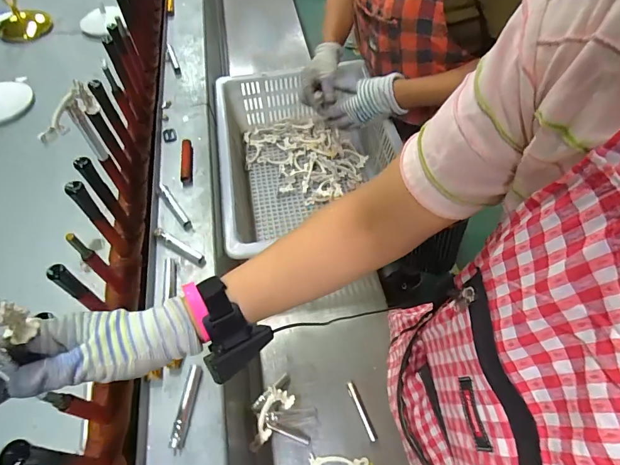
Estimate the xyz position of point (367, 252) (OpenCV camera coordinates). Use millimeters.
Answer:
(55, 20, 370)

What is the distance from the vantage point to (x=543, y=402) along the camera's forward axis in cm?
24.8

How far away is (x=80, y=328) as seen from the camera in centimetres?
31.7

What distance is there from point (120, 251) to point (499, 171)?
47.6 cm

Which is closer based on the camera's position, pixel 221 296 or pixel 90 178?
pixel 221 296

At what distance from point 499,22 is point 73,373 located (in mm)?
640

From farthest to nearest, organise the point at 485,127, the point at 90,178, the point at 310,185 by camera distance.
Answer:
the point at 310,185 → the point at 90,178 → the point at 485,127

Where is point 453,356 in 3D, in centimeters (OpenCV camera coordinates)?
(12.3, 10.7, 32.9)

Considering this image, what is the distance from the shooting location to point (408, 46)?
0.61m

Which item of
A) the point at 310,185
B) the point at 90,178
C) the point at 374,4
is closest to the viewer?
the point at 90,178

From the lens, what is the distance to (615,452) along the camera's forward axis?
0.20m

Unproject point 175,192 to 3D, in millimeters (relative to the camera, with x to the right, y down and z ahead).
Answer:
(-218, -65, 621)

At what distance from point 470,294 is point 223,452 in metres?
0.32

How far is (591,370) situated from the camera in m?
0.21

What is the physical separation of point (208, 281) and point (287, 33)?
1.68 metres

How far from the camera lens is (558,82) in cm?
20.7

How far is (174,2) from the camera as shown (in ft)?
3.03

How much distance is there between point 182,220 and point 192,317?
11.04 inches

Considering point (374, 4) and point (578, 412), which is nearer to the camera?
point (578, 412)

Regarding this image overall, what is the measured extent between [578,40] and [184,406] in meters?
0.48

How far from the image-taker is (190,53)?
0.85 meters

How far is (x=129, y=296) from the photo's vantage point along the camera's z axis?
51.7 centimetres

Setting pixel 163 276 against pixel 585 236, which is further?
pixel 163 276
